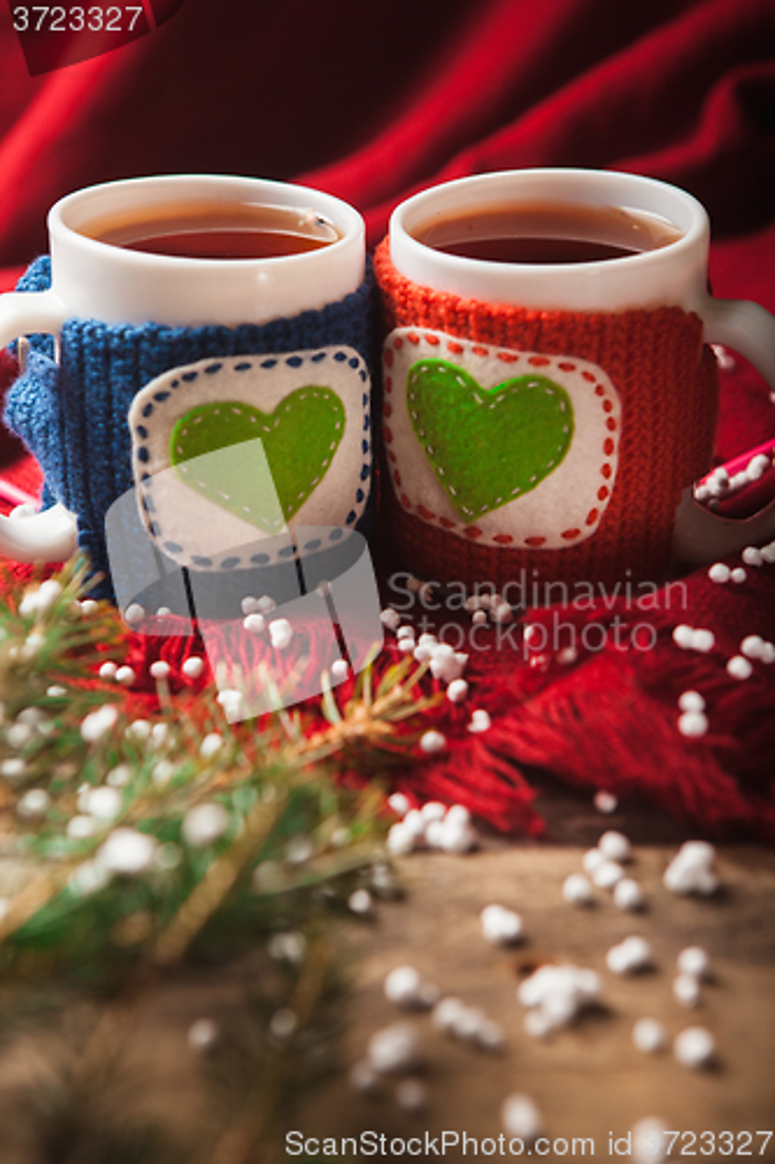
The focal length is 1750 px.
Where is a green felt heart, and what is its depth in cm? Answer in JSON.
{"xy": [247, 471], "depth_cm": 43.3}
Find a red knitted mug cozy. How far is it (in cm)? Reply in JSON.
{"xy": [538, 436], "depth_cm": 43.5}
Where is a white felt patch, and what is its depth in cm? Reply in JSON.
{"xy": [245, 450], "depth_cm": 43.1}
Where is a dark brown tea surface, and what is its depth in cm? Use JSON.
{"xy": [548, 233], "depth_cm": 47.4}
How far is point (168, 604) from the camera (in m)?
0.45
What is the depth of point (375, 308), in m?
0.46
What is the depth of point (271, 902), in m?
0.34
